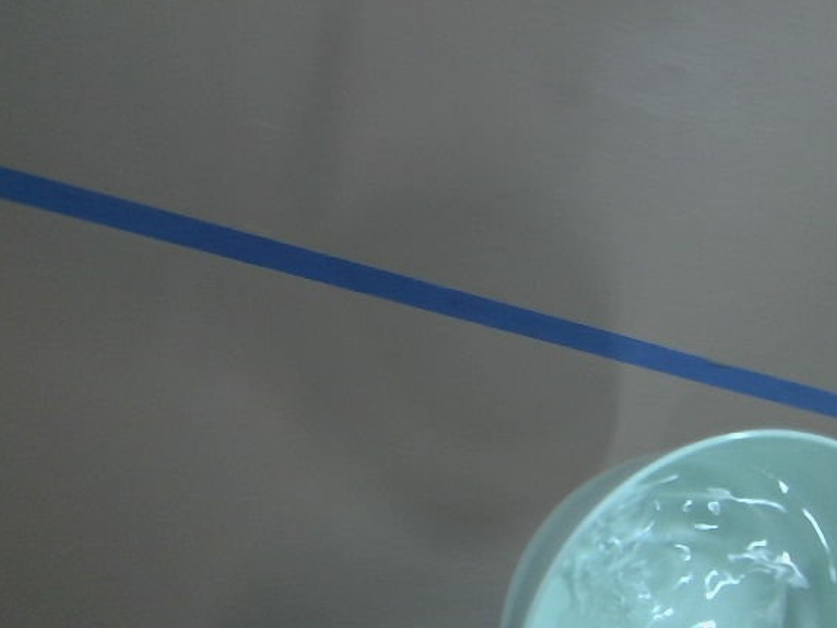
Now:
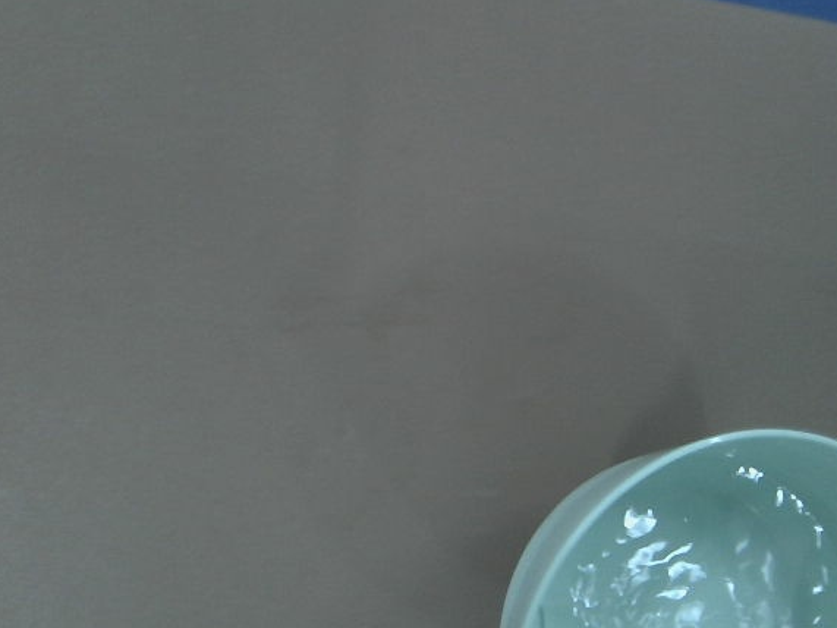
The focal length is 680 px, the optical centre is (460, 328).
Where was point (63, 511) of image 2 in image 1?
out of view
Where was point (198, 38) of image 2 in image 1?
out of view
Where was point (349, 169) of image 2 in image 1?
out of view
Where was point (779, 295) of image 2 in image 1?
out of view
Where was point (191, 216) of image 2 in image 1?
out of view
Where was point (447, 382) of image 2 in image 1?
out of view
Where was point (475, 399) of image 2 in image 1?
out of view
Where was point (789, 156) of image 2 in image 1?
out of view
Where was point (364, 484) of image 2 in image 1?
out of view
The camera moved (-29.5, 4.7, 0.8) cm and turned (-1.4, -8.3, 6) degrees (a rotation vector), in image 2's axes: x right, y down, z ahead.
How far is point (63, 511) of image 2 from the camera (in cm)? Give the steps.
Match in image 1: out of view, so can't triangulate
Estimated depth ≈ 21.8 cm
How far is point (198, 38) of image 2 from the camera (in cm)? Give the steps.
Match in image 1: out of view, so can't triangulate
Estimated depth ≈ 21.1 cm
